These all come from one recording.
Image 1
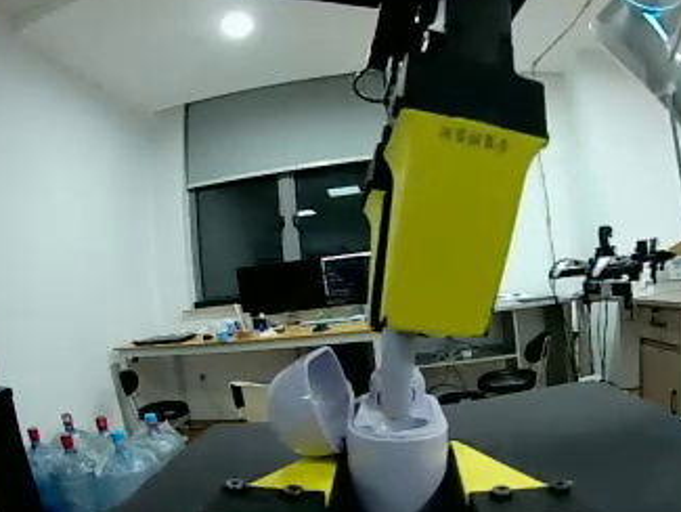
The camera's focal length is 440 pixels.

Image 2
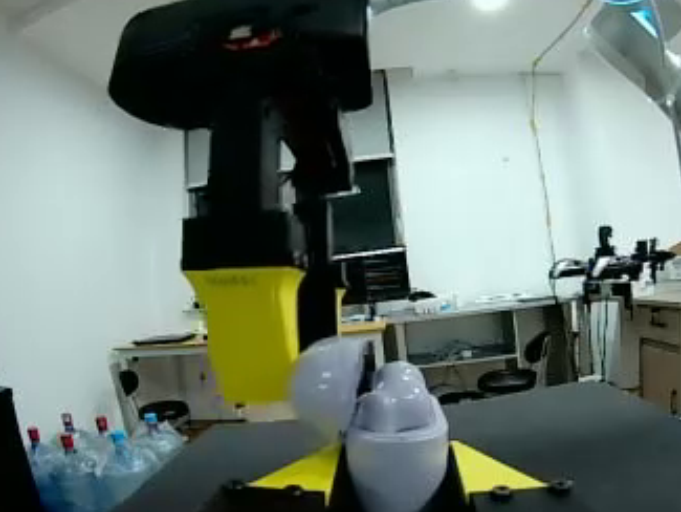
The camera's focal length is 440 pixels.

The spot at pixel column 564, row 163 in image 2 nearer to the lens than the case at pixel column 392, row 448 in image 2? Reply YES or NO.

NO.

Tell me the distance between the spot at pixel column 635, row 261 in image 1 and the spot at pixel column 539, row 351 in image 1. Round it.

0.6 m.

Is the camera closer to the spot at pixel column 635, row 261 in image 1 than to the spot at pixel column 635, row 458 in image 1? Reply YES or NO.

NO.

